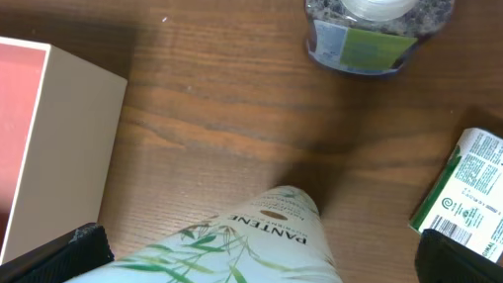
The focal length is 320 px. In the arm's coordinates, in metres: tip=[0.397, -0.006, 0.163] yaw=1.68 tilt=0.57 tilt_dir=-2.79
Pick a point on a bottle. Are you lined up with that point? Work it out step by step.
Bottle: pixel (377, 0)
Where the gripper would land: (291, 203)
Offset right in the image ≈ 0.049 m
Offset up in the image ≈ 0.105 m
Image right, in the arm's axes = (cos(yaw), sin(yaw)) = (cos(1.68), sin(1.68)) = (-0.109, 0.994)
Image up, in the arm's axes = (-sin(yaw), cos(yaw)) = (-0.994, -0.109)
Move = offset right * image right + offset up * image up = 0.049 * (-0.109, 0.994) + 0.105 * (-0.994, -0.109) = (-0.110, 0.037) m
New position = tip + move = (0.397, -0.006) + (-0.110, 0.037) = (0.287, 0.031) m
Length of the move = sqrt((-0.110)^2 + 0.037^2) = 0.116 m
Lined up (within 0.02 m)? 0.116 >= 0.02, so no
